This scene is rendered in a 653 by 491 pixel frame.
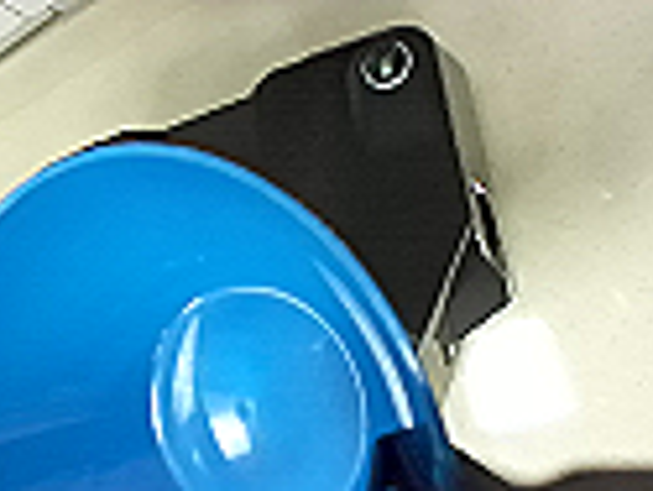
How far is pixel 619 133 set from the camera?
67.1 centimetres

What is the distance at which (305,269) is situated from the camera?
155 millimetres

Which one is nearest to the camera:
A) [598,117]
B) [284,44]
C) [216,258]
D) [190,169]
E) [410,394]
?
[410,394]

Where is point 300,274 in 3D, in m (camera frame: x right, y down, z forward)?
(-0.009, 0.010, 0.160)

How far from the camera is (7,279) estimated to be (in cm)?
16.8

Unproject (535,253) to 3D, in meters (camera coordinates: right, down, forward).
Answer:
(0.313, 0.012, 0.700)

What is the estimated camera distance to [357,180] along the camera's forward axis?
495mm

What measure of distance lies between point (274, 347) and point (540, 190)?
2.095ft

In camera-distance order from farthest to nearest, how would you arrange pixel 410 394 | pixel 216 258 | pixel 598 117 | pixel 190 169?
pixel 598 117 → pixel 216 258 → pixel 190 169 → pixel 410 394

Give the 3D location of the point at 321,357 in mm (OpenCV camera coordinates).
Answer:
(-2, 41, 171)

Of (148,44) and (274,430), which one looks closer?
(274,430)

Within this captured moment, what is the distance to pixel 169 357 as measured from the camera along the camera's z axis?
19.4cm

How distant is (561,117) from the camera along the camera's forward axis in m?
0.70

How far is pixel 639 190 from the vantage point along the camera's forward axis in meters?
0.66

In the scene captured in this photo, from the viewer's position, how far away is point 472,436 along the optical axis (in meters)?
0.71

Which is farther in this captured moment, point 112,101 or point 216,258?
point 112,101

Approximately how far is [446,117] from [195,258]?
358mm

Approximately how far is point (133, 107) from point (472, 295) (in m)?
0.88

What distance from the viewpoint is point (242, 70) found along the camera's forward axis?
36.88 inches

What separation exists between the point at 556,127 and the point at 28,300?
0.73 metres

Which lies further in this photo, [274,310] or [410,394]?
[274,310]

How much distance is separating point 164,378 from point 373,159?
351 mm

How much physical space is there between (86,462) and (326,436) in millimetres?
92
